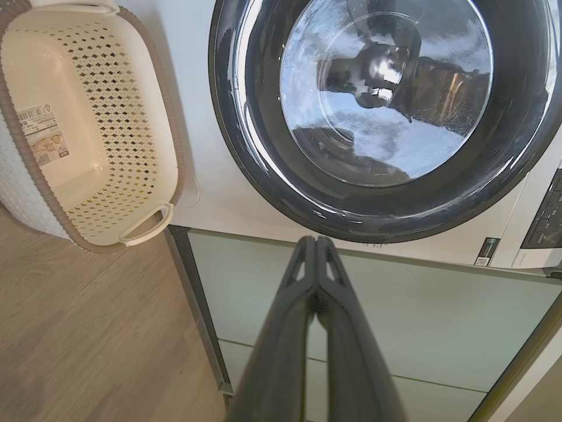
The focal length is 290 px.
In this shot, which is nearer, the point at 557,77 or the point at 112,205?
the point at 557,77

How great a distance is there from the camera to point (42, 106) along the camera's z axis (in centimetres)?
45.2

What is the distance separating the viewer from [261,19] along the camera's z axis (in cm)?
39.0

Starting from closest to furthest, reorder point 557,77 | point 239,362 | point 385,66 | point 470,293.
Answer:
point 557,77, point 385,66, point 470,293, point 239,362

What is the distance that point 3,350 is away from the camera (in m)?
0.446

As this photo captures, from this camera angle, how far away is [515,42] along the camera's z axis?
31.7cm

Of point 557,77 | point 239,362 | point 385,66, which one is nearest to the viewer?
point 557,77

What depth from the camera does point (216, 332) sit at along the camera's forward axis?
91.5cm

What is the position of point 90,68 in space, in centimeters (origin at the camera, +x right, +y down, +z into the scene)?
(-29.2, -21.9, 46.2)

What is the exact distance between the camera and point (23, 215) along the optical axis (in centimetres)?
38.4

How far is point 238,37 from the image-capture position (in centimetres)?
40.5

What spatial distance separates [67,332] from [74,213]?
0.233m

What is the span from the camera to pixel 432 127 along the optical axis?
421 millimetres

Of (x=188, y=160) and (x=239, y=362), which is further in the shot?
(x=239, y=362)

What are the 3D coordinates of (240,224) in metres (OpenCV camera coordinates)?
(-0.086, 0.031, 0.639)

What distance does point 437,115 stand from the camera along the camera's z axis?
1.355ft

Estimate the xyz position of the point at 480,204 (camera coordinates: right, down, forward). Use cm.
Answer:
(30.8, -1.0, 40.9)

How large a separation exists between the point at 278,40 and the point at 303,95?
8.8 centimetres

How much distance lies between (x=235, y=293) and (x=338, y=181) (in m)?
0.448

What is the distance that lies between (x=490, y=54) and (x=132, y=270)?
786mm

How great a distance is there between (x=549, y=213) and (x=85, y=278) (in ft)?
2.733

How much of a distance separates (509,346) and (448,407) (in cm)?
33.2

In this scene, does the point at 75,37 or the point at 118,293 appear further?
the point at 118,293
